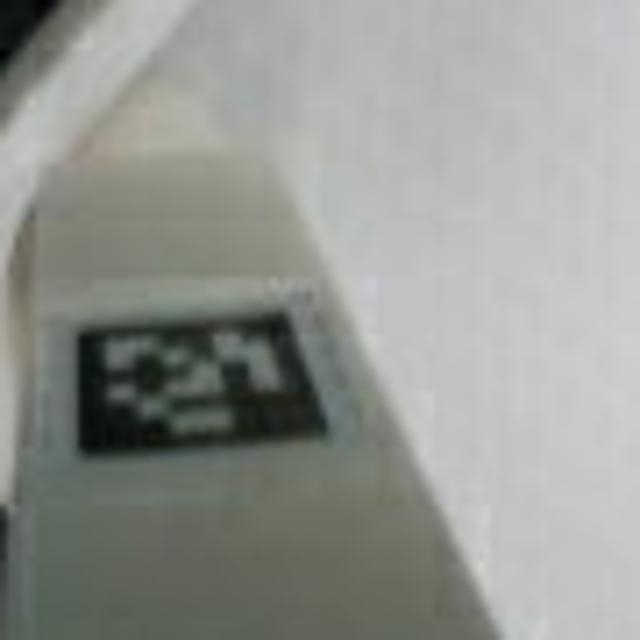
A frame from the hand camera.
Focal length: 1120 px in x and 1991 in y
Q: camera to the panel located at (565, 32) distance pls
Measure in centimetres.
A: Close to 19.0 cm.
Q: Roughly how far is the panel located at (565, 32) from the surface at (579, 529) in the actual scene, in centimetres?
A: approx 4.9 cm
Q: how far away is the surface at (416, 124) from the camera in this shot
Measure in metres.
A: The surface at (416, 124) sits about 0.186 m away.
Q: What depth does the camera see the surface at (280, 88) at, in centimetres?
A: The camera is 18.0 cm from the surface at (280, 88).
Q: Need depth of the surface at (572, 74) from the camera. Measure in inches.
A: It's 7.5 in away.
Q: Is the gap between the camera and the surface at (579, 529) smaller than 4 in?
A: Nope
